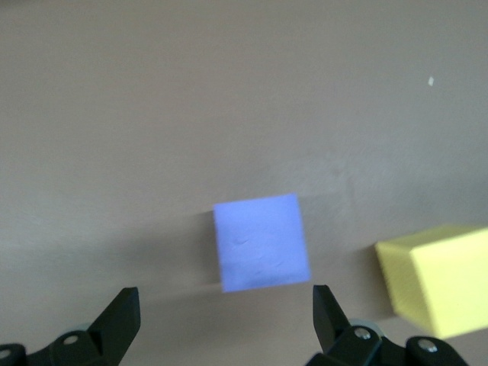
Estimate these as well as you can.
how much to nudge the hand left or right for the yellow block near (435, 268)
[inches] right 5.5 in
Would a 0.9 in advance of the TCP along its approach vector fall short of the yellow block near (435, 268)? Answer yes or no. yes
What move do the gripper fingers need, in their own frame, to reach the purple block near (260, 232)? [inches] right 0.8 in, then up 0.9 in, then forward 1.6 in
